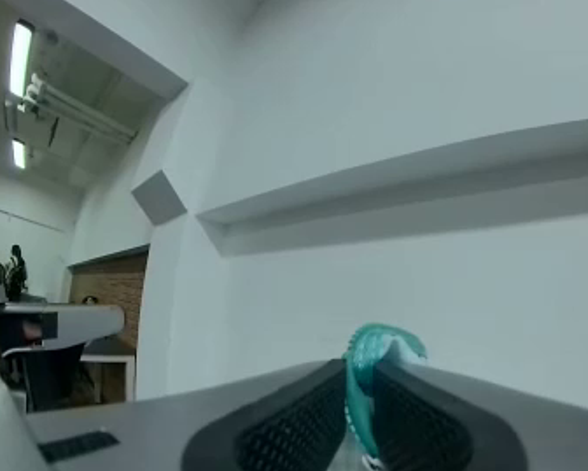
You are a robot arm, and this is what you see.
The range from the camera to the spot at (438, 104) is 0.527 m.
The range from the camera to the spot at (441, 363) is 0.522 m.
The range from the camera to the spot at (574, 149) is 0.378 m.
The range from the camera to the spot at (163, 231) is 1.274 m.
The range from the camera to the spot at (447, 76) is 0.528 m.
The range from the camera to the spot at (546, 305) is 0.396 m.
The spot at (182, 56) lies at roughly 1.241 m from the camera.
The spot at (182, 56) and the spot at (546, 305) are 1.791 m apart.
